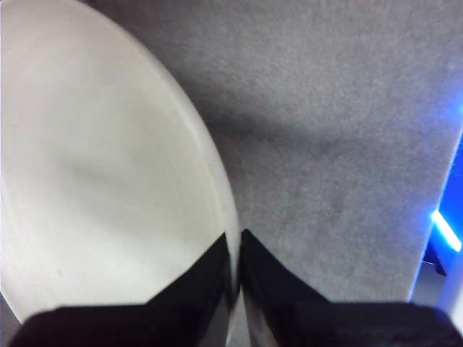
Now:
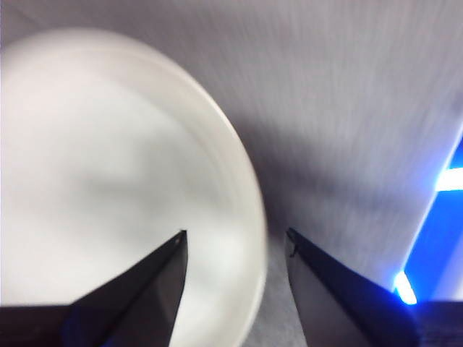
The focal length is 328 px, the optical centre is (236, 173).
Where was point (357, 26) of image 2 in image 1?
out of view
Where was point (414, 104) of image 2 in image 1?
[436, 57]
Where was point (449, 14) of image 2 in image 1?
out of view
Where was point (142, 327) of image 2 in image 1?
on the gripper
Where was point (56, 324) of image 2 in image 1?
on the gripper
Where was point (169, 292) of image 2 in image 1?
on the gripper
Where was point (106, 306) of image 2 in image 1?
on the gripper
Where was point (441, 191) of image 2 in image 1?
out of view
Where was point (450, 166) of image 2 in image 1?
out of view
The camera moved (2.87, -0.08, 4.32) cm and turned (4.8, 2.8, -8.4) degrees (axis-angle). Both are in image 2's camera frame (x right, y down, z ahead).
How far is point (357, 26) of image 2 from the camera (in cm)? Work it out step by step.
In image 1: out of view, so can't triangulate
Depth ≈ 15.8 cm
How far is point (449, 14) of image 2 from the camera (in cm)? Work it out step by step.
In image 1: out of view, so can't triangulate
Depth ≈ 14.8 cm
